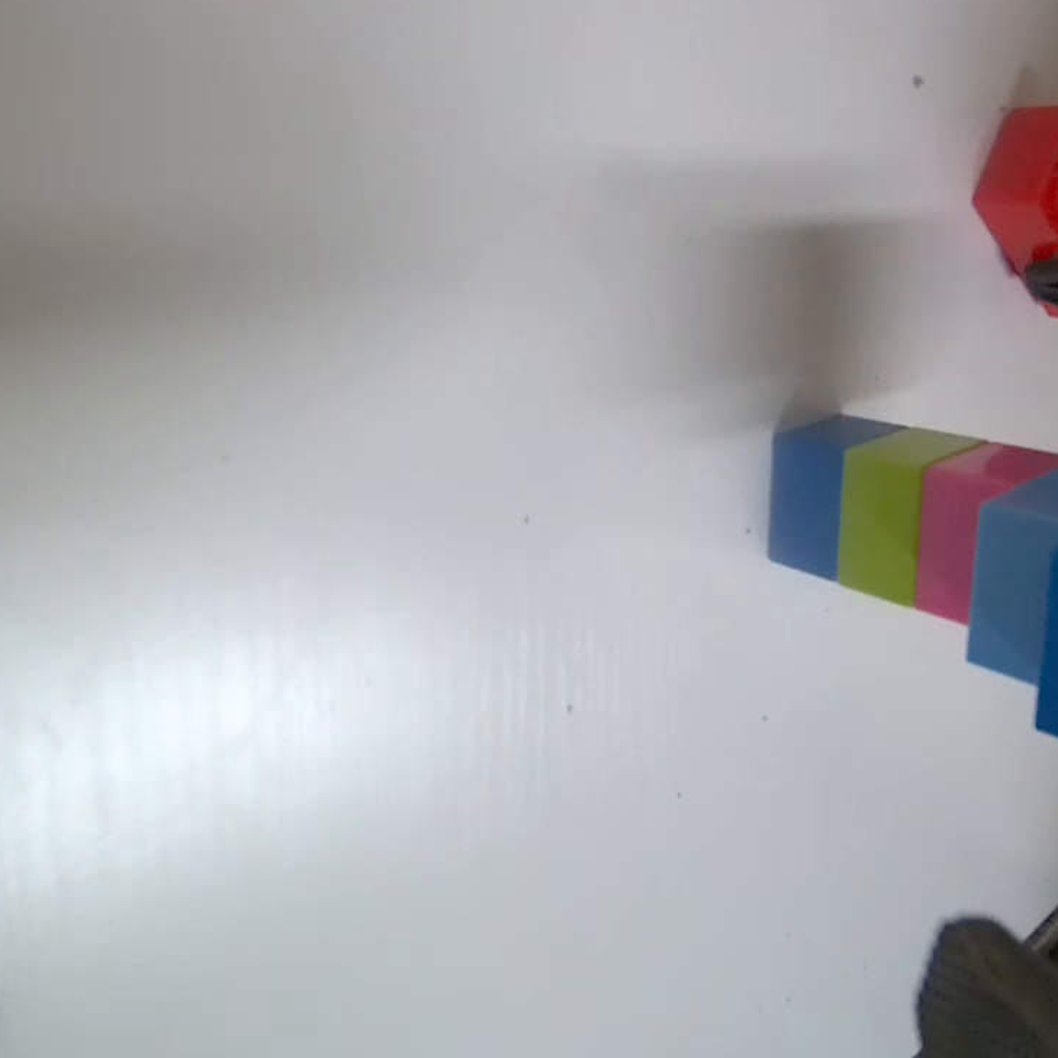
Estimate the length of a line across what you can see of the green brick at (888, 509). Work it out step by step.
True size ≈ 3.7 cm
Edges: (855, 588), (922, 430)
Size in pixels = √((922 − 855)² + (588 − 430)²) = 172 px
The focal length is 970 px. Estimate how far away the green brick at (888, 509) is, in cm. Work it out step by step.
Distance = focal length × true size / size in pixels = 970 × 3.7 / 172 = 20.9 cm
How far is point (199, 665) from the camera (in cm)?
15.4
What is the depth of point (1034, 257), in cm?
29.4
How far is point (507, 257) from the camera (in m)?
0.18
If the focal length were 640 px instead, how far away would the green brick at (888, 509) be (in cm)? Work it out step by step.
Distance = focal length × true size / size in pixels = 640 × 3.7 / 172 = 13.8 cm
